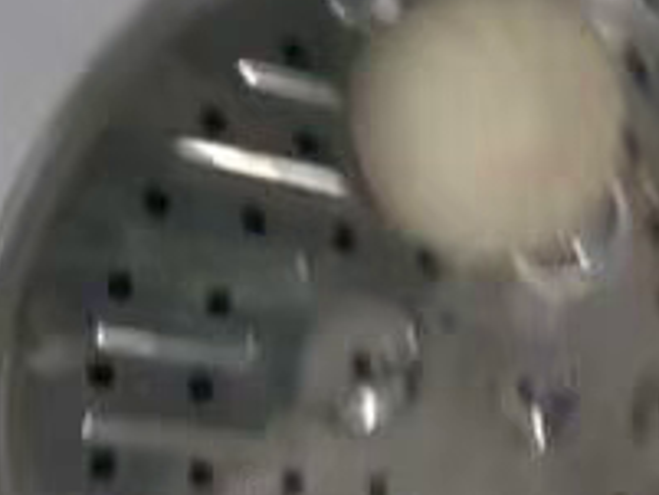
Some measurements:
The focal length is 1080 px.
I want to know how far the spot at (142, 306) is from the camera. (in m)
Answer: 0.293 meters
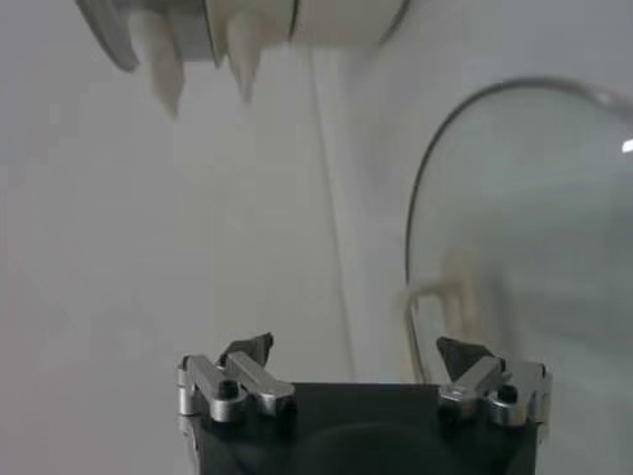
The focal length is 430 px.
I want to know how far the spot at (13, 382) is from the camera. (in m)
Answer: 0.612 meters
